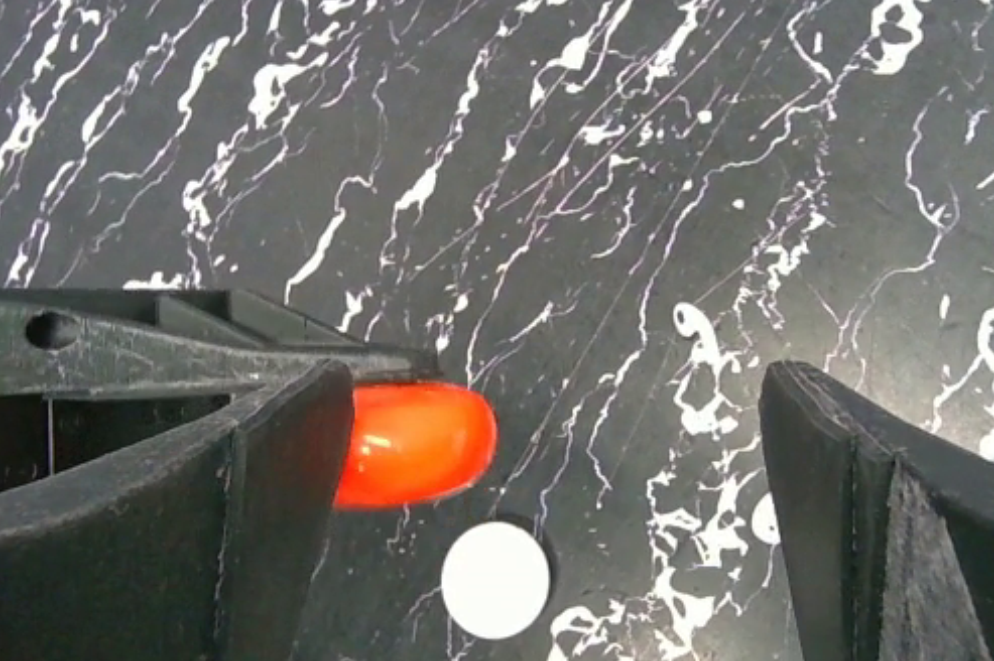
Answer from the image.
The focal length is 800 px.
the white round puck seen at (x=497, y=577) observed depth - 14.0 in
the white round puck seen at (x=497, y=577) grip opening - 2.1 in
